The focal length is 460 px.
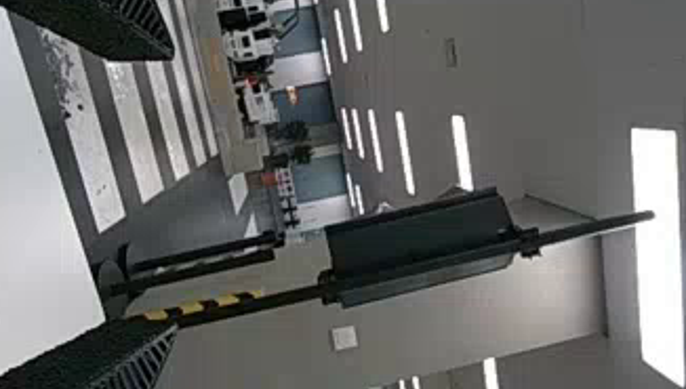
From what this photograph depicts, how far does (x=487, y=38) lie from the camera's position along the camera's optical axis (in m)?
3.468

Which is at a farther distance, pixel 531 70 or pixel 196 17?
pixel 196 17

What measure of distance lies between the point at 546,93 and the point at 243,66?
835.7cm

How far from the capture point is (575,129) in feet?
8.518

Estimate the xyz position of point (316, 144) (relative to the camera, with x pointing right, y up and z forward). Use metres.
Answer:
(-0.715, 1.375, 12.423)

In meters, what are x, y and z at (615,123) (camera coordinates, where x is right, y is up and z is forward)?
(1.359, 0.358, 2.258)

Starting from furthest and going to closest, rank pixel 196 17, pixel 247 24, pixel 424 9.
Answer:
pixel 247 24, pixel 196 17, pixel 424 9

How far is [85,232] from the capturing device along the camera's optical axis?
2.291 m

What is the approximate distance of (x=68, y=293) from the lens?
68.7cm

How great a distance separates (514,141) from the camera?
3.359m

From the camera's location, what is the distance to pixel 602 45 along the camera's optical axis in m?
2.232

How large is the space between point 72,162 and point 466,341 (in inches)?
91.24

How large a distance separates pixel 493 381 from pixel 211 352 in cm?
341.1

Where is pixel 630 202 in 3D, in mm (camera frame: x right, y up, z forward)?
(1442, -42, 2279)

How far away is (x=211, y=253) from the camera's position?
9.195 feet

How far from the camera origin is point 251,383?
2515 mm

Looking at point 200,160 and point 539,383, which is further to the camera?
point 200,160

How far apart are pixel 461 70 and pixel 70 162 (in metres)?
3.181

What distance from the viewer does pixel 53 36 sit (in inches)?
92.17

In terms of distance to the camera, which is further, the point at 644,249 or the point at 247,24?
the point at 247,24

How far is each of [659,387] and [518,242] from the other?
4.580 feet

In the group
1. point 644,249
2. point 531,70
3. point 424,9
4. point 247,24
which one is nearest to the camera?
point 644,249

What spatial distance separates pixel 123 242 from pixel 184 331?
686 millimetres
